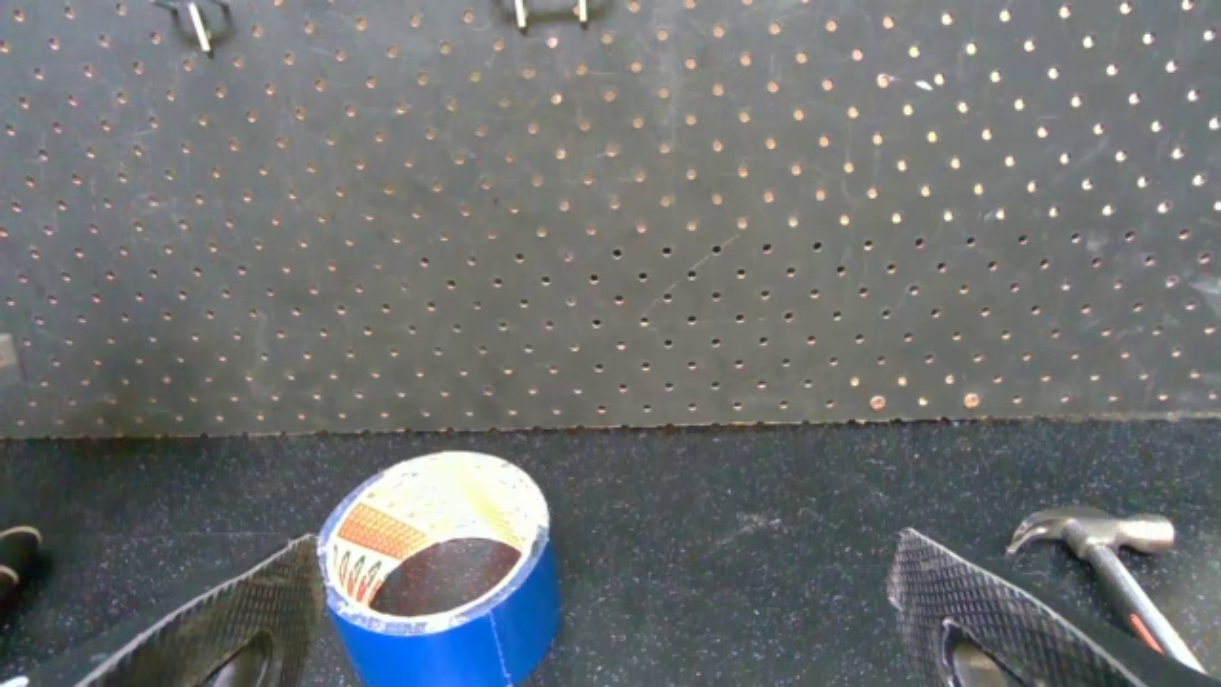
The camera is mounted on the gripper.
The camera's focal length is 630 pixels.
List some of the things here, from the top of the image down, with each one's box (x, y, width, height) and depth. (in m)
- blue tape roll: [319, 452, 240, 235]; 0.223 m
- claw hammer: [1007, 506, 197, 168]; 0.263 m

